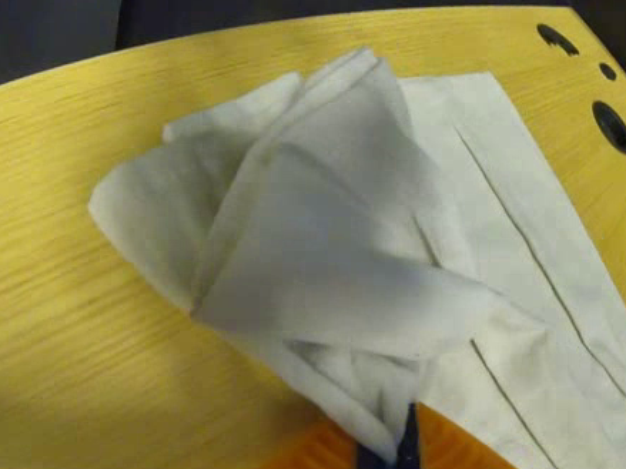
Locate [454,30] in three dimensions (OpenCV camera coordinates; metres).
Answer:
(0.087, -0.150, 0.257)

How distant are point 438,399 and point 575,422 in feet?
0.294

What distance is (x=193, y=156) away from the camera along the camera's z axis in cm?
15.0

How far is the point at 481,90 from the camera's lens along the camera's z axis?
24.1 centimetres

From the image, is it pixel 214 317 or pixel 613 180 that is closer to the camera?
pixel 214 317

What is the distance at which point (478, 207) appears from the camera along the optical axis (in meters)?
0.208

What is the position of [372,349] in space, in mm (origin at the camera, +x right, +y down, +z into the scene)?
(19, 45, 150)

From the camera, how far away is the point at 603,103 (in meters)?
0.322

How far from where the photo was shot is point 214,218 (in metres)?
0.148

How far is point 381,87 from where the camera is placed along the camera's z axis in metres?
0.194

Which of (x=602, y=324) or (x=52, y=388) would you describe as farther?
(x=602, y=324)

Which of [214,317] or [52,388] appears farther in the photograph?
[214,317]

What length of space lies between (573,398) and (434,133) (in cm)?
16.6

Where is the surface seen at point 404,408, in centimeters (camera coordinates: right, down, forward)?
(2.7, 6.2, 13.2)

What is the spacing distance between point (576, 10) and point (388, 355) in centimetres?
47.9

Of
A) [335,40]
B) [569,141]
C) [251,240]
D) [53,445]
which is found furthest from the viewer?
[569,141]

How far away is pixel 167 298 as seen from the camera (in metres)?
0.135

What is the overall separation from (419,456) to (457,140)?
173 millimetres

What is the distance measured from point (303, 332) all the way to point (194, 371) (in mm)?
38

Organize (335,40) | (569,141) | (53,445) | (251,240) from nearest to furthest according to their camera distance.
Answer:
(53,445) < (251,240) < (335,40) < (569,141)

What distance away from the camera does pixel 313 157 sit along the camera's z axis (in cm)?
16.8

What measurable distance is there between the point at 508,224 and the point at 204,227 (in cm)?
14.8

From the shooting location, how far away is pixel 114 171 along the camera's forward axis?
135 millimetres
